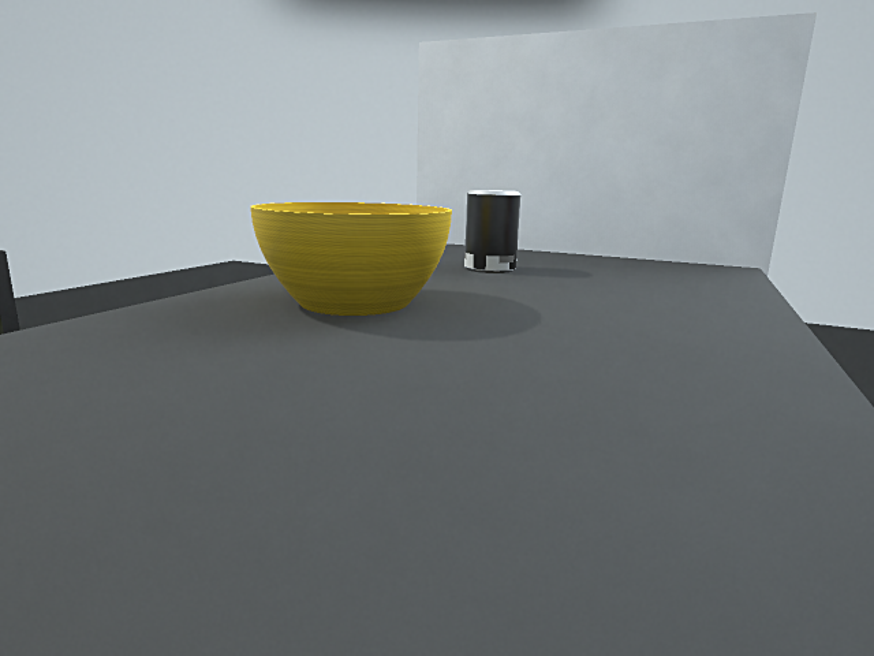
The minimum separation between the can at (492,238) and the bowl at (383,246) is 0.151 meters.
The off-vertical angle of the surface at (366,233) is 8°.
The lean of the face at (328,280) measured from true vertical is 28°.
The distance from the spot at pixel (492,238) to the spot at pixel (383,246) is 0.309 meters.
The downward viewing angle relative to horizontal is 15°.
